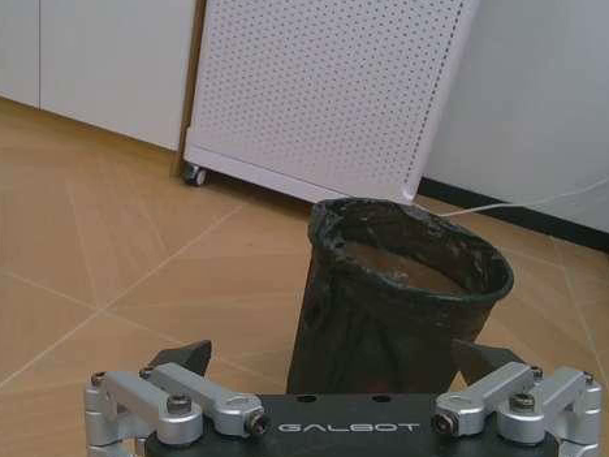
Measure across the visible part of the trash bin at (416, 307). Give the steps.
Actual span: about 18.8 cm
Opposite edges: (306, 292), (485, 317)
Apparent span = sqrt((485 - 306)^2 + (317 - 292)^2) = 181 px
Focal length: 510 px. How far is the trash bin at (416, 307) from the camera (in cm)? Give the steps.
Distance from the camera = focal length * actual span / apparent span = 510 * 18.8 / 181 = 53.0 cm
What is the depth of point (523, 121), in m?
1.462
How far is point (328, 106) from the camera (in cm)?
111.0
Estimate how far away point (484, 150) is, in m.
1.522
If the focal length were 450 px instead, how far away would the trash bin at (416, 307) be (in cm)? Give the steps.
Distance from the camera = focal length * actual span / apparent span = 450 * 18.8 / 181 = 46.7 cm
